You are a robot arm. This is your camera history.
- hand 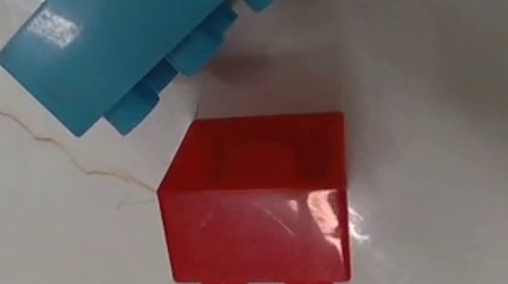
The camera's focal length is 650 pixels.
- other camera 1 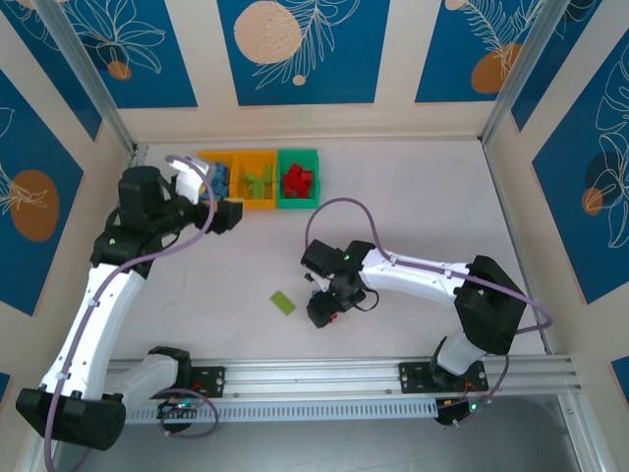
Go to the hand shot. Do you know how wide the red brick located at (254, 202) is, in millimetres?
31
